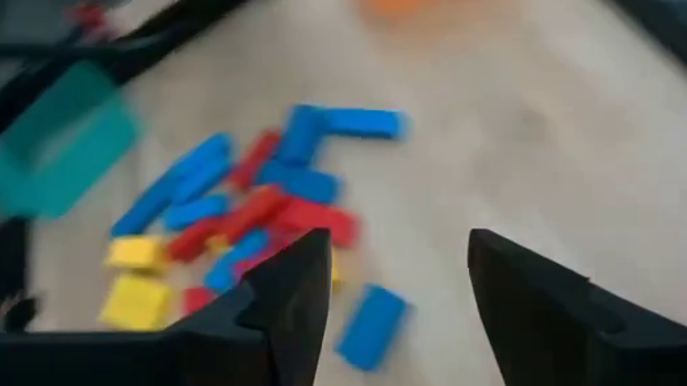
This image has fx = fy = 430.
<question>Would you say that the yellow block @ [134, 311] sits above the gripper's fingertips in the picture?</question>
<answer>no</answer>
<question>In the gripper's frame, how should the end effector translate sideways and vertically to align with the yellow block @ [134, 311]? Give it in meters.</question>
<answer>left: 0.246 meters and down: 0.231 meters</answer>
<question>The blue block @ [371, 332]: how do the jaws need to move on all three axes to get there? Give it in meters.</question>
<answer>left: 0.006 meters, down: 0.175 meters and forward: 0.165 meters</answer>
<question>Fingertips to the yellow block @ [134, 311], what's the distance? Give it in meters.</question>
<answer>approximately 0.423 meters</answer>
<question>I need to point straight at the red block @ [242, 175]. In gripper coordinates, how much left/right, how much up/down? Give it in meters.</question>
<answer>left: 0.141 meters and down: 0.107 meters</answer>
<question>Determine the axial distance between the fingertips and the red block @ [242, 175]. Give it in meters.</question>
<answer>approximately 0.324 meters</answer>
